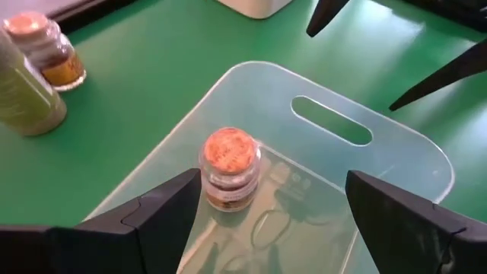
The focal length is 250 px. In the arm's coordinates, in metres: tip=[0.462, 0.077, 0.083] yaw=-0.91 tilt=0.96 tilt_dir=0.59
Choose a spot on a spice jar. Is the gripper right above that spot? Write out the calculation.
Spice jar: at (230, 151)
Spot straight below the gripper: (248, 233)
Offset right in the image ≈ -0.016 m
Offset up in the image ≈ 0.029 m
Image right, in the arm's axes = (cos(yaw), sin(yaw)) = (cos(-0.91), sin(-0.91)) = (0.614, -0.790)
Image up, in the arm's axes = (-sin(yaw), cos(yaw)) = (0.790, 0.614)
Move = offset right × image right + offset up × image up = -0.016 × (0.614, -0.790) + 0.029 × (0.790, 0.614) = (0.013, 0.030) m
Target = tip + move = (0.462, 0.077) + (0.013, 0.030) = (0.475, 0.107) m
Length of the move = √(0.013² + 0.030²) = 0.033 m
Lined up (within 0.02 m)? 0.033 ≥ 0.02, so no
